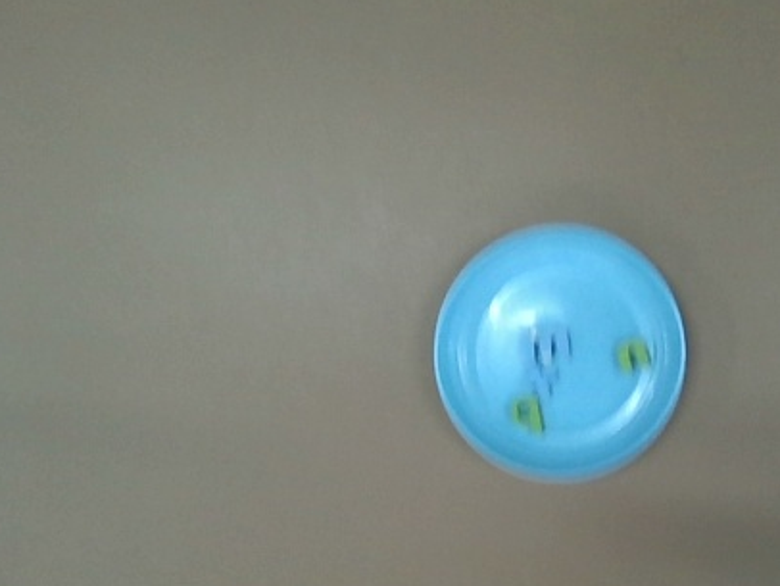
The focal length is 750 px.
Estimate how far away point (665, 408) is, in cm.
59.2
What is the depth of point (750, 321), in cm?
59.9
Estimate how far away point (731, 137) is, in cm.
58.9
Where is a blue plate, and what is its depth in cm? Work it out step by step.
Location: (561, 339)
Opposite edges: (560, 223), (560, 479)
Size in pixels = 479 − 223 = 256 px
True size ≈ 20.5 cm
Depth = focal length × true size / size in pixels = 750 × 20.5 / 256 = 60.1 cm
